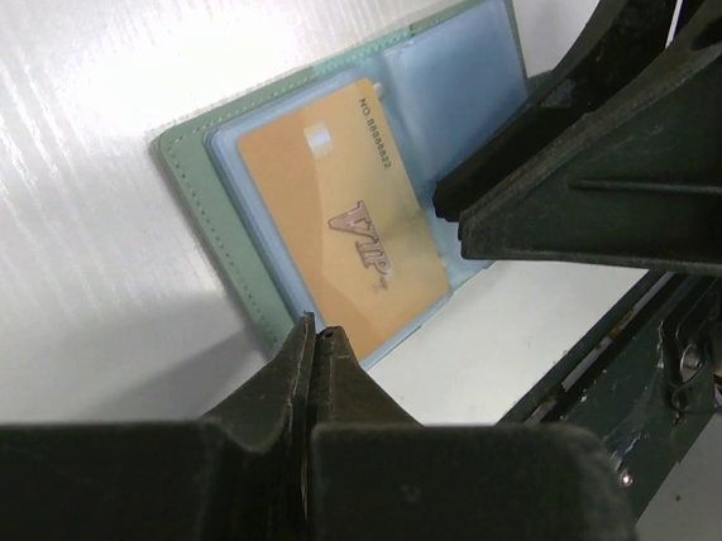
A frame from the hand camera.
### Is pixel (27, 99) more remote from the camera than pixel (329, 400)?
Yes.

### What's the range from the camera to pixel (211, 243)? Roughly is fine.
0.15 m.

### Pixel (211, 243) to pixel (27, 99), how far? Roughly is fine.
0.06 m.

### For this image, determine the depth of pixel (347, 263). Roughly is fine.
0.17 m.

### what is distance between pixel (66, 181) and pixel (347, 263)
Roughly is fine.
0.09 m.

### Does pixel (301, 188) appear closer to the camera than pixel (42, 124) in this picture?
No.

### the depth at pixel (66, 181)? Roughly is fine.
0.13 m.

